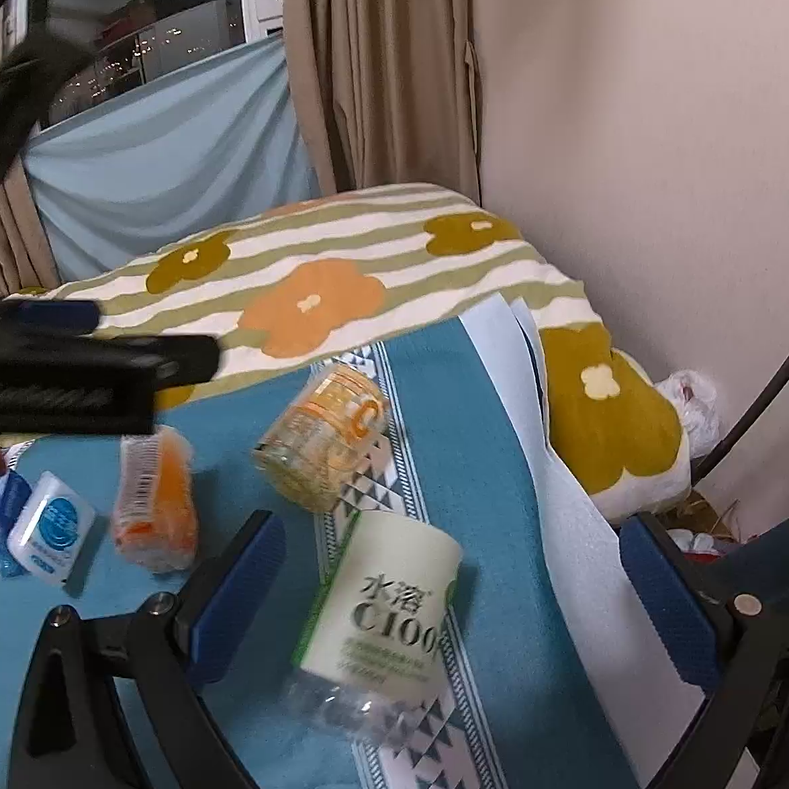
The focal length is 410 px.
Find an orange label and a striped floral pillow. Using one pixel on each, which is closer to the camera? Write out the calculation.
Orange label: at (322, 439), depth ≈ 22.4 cm
Striped floral pillow: at (328, 279), depth ≈ 76.1 cm
Compare the depths: 22.4 < 76.1
Closer: orange label
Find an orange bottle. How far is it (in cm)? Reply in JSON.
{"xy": [156, 499], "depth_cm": 19.2}
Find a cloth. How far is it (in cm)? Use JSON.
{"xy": [449, 400], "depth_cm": 30.7}
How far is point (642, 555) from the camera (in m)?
0.095
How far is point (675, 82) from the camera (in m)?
0.440
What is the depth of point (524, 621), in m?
0.196
